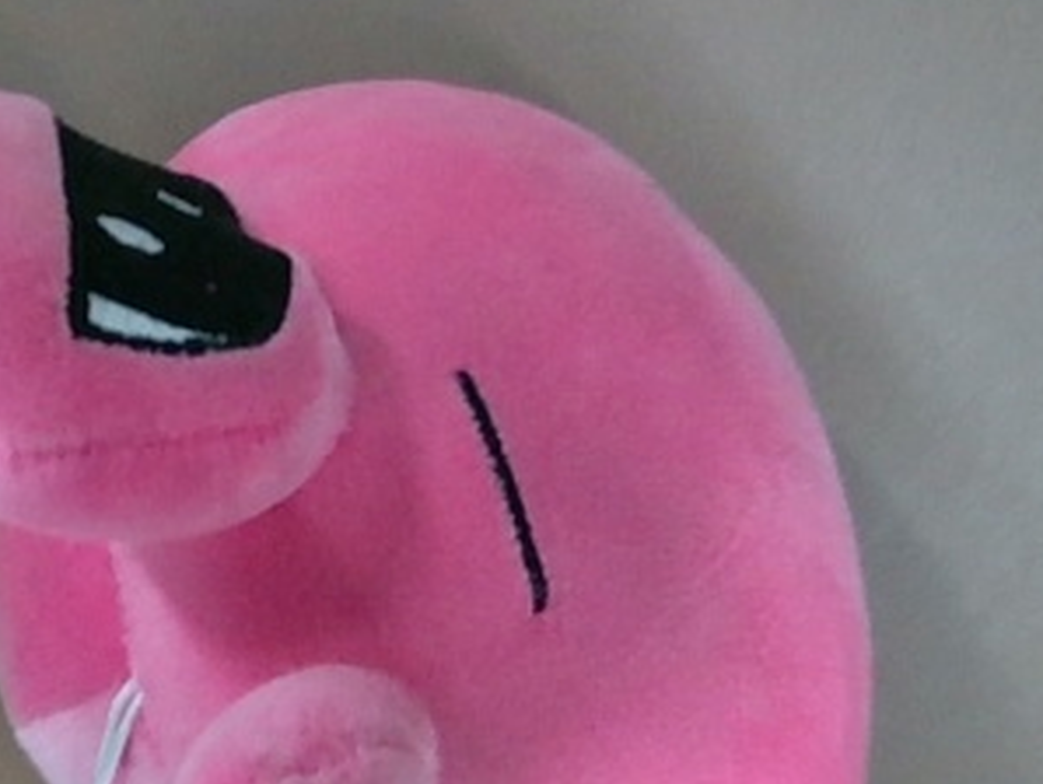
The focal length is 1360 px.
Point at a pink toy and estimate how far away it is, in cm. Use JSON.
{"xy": [376, 435], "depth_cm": 19.4}
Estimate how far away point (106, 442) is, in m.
0.139
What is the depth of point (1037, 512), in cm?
31.6
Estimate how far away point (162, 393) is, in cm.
14.3
